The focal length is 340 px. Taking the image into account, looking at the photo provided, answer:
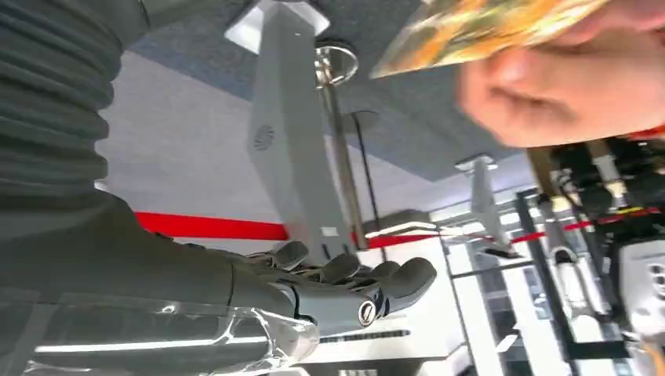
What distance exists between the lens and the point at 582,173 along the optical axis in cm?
155.0

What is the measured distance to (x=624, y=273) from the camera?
138.6 centimetres

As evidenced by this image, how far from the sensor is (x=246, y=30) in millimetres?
1290

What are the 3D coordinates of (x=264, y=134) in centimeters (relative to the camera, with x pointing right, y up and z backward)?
(-22.6, 18.6, -111.9)

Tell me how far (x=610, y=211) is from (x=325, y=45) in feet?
4.733

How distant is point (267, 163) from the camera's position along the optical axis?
109.7cm

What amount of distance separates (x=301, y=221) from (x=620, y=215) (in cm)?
147.8

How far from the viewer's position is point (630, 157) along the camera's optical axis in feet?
4.769

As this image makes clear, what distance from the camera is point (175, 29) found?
1.260 metres

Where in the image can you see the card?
[479, 27]

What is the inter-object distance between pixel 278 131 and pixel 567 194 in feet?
4.794

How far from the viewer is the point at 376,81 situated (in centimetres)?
187.8

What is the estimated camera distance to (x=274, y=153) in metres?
1.072

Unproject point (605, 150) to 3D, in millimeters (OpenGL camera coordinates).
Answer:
(1277, 191, -1578)
